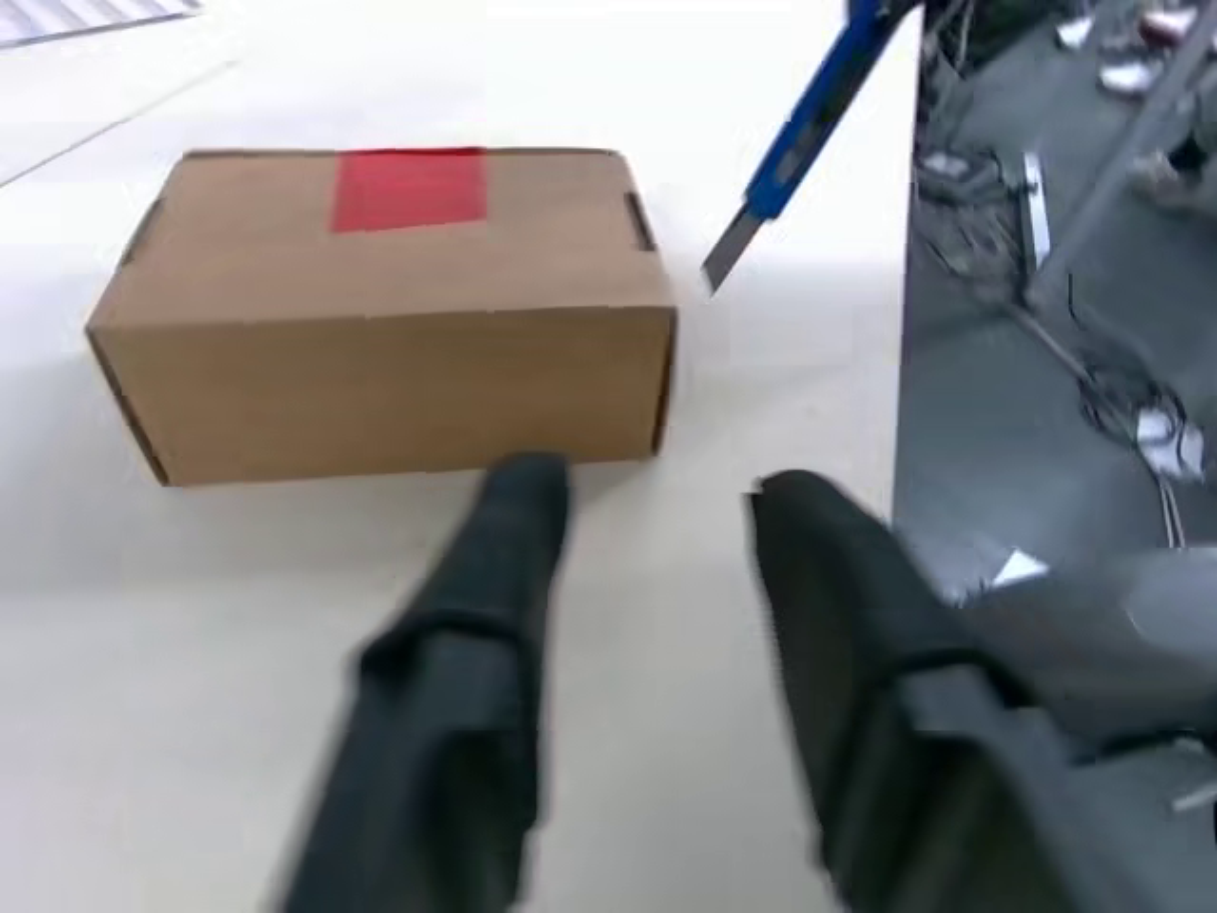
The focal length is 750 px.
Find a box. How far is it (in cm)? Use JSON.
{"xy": [386, 309], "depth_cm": 18.8}
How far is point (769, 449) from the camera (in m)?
0.243
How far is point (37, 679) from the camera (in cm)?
17.6
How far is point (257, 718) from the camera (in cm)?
17.3
